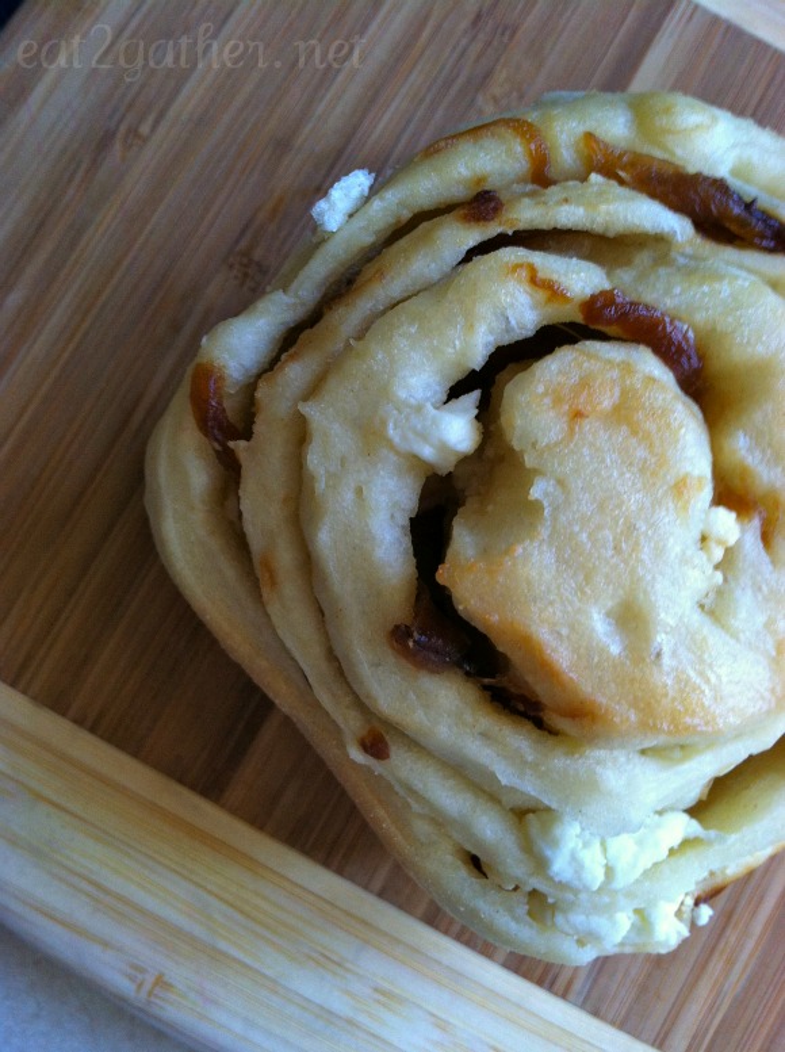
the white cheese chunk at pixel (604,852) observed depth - 17 cm
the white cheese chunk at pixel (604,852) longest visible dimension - 2 cm
